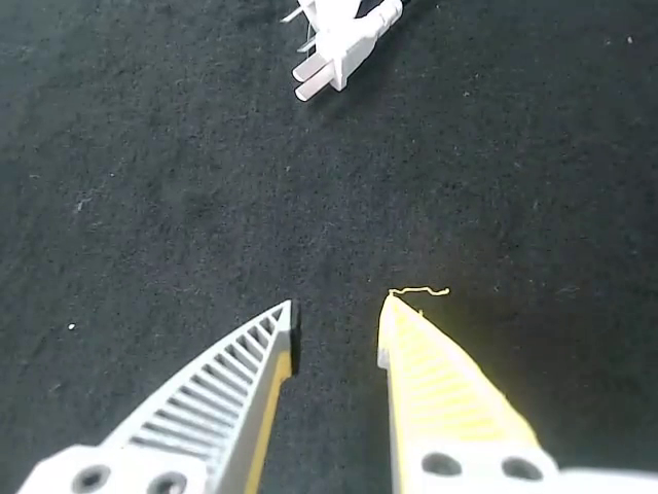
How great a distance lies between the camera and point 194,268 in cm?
17.5

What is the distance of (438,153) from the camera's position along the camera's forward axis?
169mm

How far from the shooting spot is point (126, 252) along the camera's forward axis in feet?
0.60

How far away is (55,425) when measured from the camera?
0.551 ft

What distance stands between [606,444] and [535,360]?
0.03 m

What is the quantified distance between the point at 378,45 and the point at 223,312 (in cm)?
12.0

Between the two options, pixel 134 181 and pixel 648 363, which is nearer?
pixel 648 363

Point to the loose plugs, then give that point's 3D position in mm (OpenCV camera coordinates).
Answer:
[334,57], at (6, -68, 173)

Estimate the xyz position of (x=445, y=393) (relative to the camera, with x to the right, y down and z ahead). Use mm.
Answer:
(26, 31, 95)

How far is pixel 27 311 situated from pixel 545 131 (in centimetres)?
20.5

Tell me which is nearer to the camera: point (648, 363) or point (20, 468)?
point (648, 363)

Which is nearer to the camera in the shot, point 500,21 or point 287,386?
point 287,386

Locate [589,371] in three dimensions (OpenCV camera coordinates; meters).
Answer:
(0.080, 0.038, 0.138)

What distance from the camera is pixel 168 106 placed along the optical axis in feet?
0.66

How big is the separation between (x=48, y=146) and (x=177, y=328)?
10.7 cm

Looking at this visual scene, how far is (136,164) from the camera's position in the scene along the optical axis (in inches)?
7.68

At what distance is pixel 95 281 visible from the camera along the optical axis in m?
0.18

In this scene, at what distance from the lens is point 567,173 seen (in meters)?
0.16
